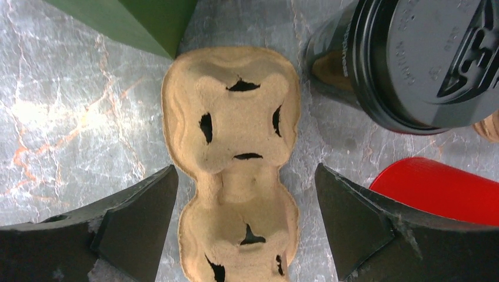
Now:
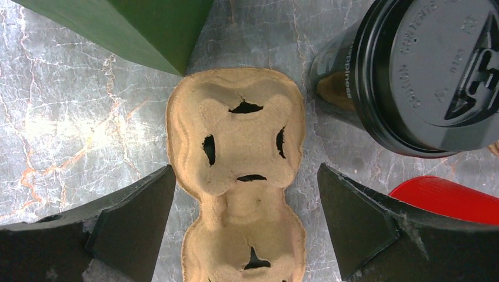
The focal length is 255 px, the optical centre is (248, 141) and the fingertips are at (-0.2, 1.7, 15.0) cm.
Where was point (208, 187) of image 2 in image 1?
[205, 164]
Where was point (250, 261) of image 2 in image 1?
[246, 237]
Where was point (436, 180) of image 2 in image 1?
[424, 160]
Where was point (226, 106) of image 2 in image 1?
[224, 84]
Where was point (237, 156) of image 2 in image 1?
[234, 134]
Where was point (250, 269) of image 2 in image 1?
[246, 245]
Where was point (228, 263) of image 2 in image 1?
[224, 239]
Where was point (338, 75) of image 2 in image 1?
[334, 54]
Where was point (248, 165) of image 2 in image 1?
[244, 143]
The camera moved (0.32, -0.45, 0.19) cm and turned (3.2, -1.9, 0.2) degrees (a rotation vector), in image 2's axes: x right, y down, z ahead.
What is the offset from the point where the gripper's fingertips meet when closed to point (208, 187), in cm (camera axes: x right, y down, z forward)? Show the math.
Match in image 1: (205, 164)
Lens distortion: small
Corrected for the turn = (205, 164) rotated by (-3.2, 1.9, -0.2) degrees = (214, 178)
Shift in y = 178 - 187 = -9 px, too small to triangulate
Depth by eye ≈ 15.7 cm
Right of the camera = (x - centre x) · depth / focal length = (208 - 248) · 15.7 / 255 = -2.5 cm
Down from the camera = (y - centre y) · depth / focal length = (187 - 141) · 15.7 / 255 = 2.8 cm
Offset = (right, down, depth) - fingertips = (-2.5, 2.8, 15.7) - (-0.2, 1.7, 15.0) = (-2.3, 1.1, 0.7) cm
If I closed now, would that point be between the fingertips? maybe
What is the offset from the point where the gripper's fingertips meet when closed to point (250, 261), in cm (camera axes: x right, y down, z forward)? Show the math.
Match in image 1: (246, 237)
Lens distortion: small
Corrected for the turn = (246, 237) rotated by (-3.2, 1.9, -0.2) degrees = (255, 254)
Shift in y = 254 - 261 = -7 px, too small to triangulate
Depth by eye ≈ 17.9 cm
Right of the camera = (x - centre x) · depth / focal length = (250 - 248) · 17.9 / 255 = 0.1 cm
Down from the camera = (y - centre y) · depth / focal length = (261 - 141) · 17.9 / 255 = 8.4 cm
Offset = (right, down, depth) - fingertips = (0.1, 8.4, 17.9) - (-0.2, 1.7, 15.0) = (0.3, 6.7, 2.9) cm
If I closed now, would that point be between the fingertips? no
